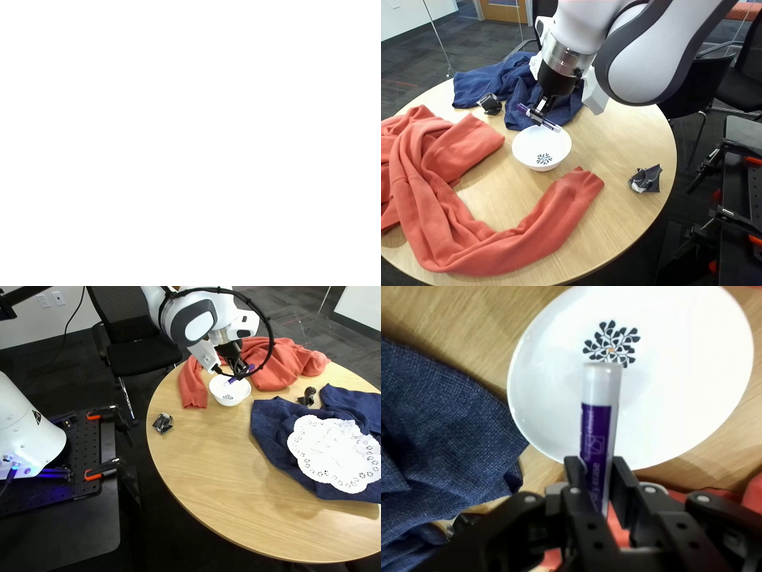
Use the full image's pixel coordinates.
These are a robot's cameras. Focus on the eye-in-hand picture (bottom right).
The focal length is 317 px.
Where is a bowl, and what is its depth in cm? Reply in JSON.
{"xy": [689, 399], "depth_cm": 24.3}
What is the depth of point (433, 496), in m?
0.33
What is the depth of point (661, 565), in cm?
9.0
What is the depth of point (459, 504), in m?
0.34
